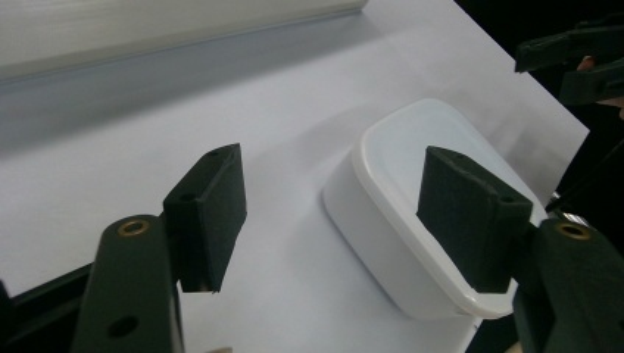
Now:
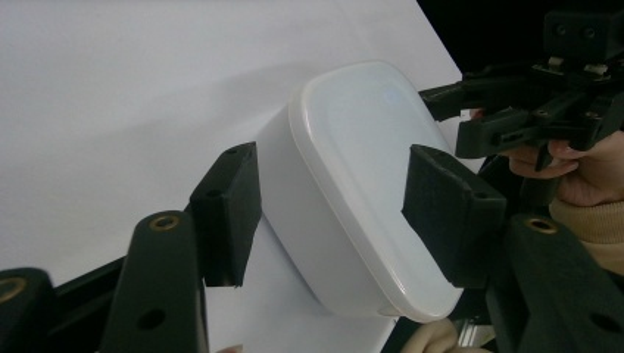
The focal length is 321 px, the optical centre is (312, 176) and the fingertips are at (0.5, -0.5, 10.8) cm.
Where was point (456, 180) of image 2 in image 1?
[480, 183]
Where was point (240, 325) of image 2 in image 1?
[313, 331]
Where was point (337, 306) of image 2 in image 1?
[413, 309]
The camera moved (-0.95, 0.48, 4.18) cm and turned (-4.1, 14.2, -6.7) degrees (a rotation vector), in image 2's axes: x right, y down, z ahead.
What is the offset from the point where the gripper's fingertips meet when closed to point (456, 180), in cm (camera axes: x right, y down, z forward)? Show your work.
In image 1: (480, 183)
Lens distortion: small
Without the rotation = (480, 183) rotated by (4.1, -14.2, 6.7) degrees = (388, 174)
Shift in x = 388 - 456 = -68 px
Pixels from centre = 388 - 312 = 76 px
Depth = (focal length * move right - pixels from centre * move ahead) / shift = (321 * (-0.95) - 76 * 4.18) / (-68) = (-304.95 - 317.68) / (-68) = -622.63 / (-68) = 9.2 cm
Right of the camera = (x - centre x) * depth / focal length = (456 - 312) * 9.2 / 321 = 4.1 cm
Down from the camera = (y - centre y) * depth / focal length = (180 - 176) * 9.2 / 321 = 0.1 cm
From the fingertips = (right, down, depth) - fingertips = (4.1, 0.1, 9.2) - (0.5, -0.5, 10.8) = (3.6, 0.6, -1.6) cm
Between the fingers? maybe
